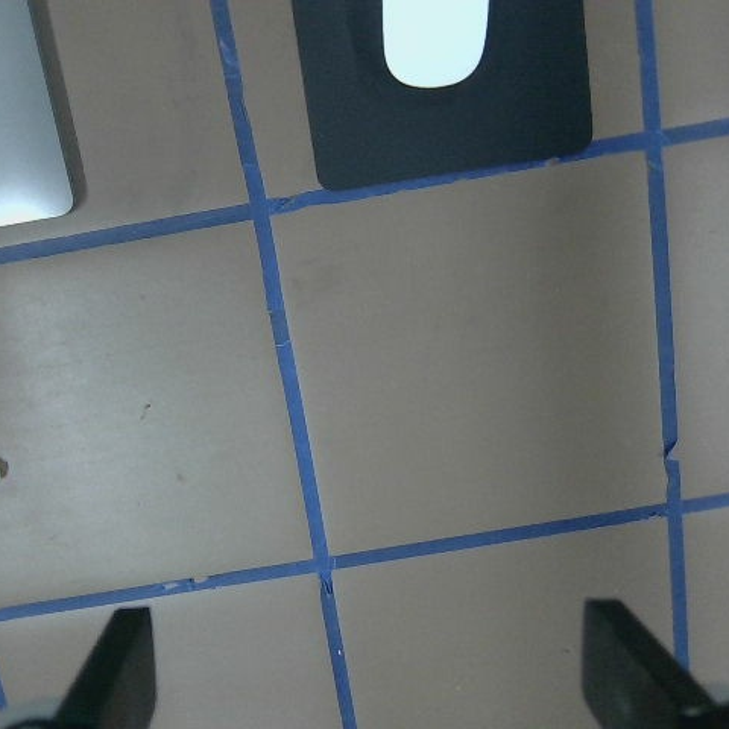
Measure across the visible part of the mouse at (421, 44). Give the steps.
True span ≈ 5.7 cm
Opposite edges: (383, 44), (485, 44)
Span in pixels = 485 - 383 = 102 px
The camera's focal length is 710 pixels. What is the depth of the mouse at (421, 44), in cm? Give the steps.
Distance from the camera = focal length · true span / span in pixels = 710 · 5.7 / 102 = 39.7 cm
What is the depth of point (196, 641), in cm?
49.5
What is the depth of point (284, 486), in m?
0.469
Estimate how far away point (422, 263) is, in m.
0.437
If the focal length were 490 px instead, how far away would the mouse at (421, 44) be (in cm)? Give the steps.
Distance from the camera = focal length · true span / span in pixels = 490 · 5.7 / 102 = 27.4 cm
